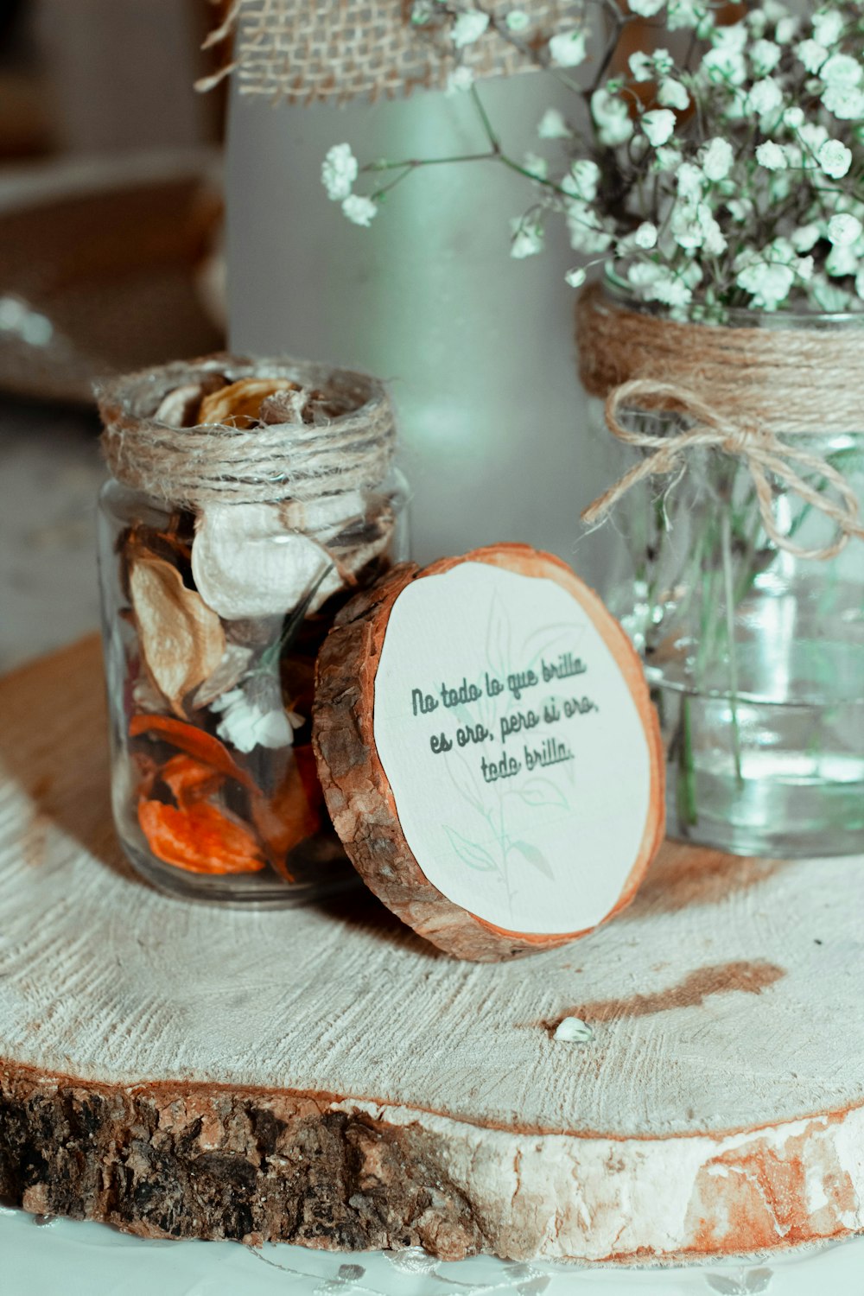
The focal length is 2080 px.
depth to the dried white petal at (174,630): 432 millimetres
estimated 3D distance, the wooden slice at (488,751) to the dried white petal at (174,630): 70 millimetres
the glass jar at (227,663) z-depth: 433 millimetres
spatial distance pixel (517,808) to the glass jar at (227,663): 68 millimetres
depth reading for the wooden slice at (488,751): 437 millimetres
